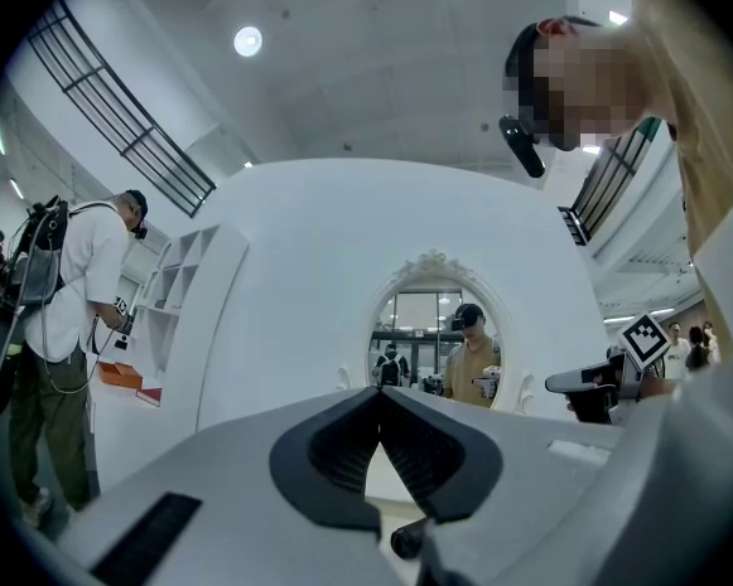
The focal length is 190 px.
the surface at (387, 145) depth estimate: 159.2 in
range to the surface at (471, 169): 161.5 in
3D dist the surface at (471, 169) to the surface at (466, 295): 210.8 in
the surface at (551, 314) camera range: 20.0 in
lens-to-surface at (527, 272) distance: 23.6 in
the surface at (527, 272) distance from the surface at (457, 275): 12.0 in
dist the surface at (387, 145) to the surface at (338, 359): 205.5 in
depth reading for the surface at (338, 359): 28.4 in
